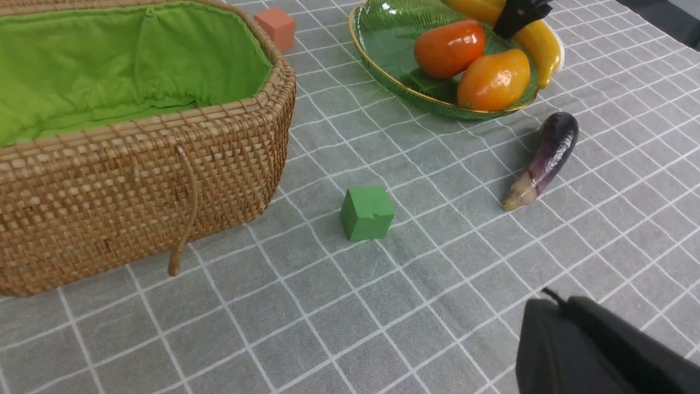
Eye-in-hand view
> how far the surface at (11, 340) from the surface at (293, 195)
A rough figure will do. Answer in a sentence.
It comes to 0.25 meters.
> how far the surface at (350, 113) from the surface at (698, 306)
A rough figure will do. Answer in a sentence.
It comes to 0.42 meters.
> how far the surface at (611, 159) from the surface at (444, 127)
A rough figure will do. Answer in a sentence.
It comes to 0.22 meters.
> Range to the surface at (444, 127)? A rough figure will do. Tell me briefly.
0.64 meters or so.
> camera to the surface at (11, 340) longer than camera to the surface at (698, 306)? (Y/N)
N
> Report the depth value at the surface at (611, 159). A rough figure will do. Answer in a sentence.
It's 0.67 meters away.
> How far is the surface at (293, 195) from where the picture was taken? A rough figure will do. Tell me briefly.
0.51 meters from the camera.
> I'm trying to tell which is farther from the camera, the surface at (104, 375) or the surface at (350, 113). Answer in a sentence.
The surface at (350, 113) is further away.
